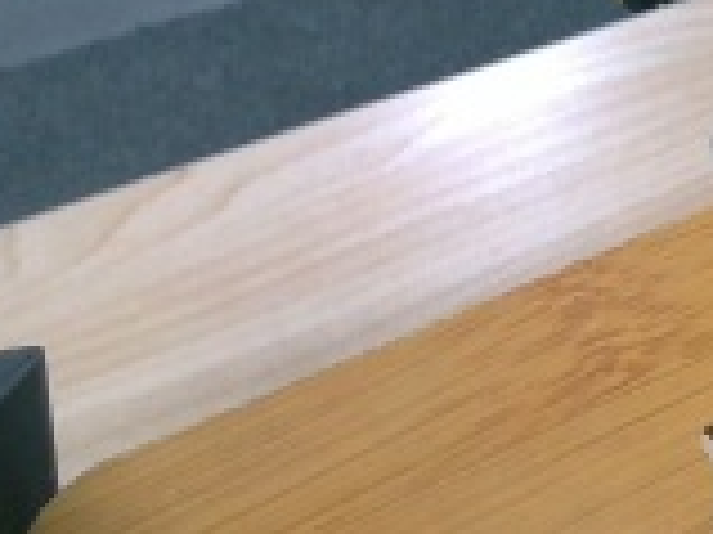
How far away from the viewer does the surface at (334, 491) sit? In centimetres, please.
8.4 centimetres
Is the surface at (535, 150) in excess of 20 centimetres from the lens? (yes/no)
yes
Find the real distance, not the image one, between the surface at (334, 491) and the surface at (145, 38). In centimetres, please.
135.8 centimetres
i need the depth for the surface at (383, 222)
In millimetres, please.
300 millimetres
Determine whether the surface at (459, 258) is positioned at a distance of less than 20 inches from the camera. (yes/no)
yes
